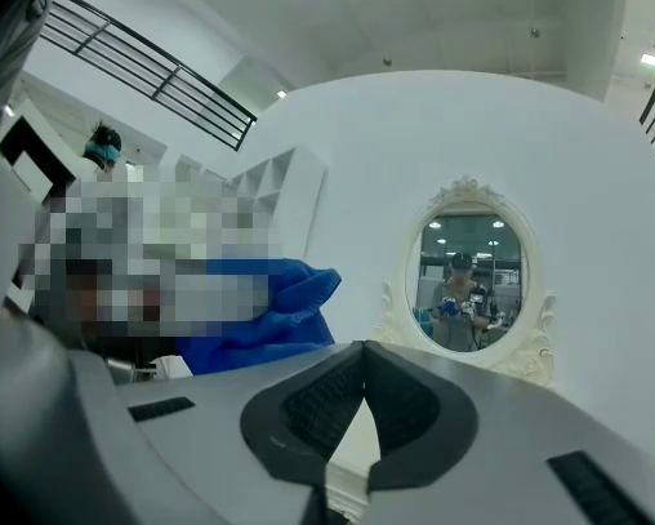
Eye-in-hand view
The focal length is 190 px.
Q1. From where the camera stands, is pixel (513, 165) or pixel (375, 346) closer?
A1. pixel (375, 346)

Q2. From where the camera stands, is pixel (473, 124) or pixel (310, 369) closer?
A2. pixel (310, 369)

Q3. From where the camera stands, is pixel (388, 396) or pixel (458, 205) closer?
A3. pixel (388, 396)

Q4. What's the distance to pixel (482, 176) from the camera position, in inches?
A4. roughly 23.4 inches

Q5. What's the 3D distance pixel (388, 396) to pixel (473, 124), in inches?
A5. roughly 44.6 inches

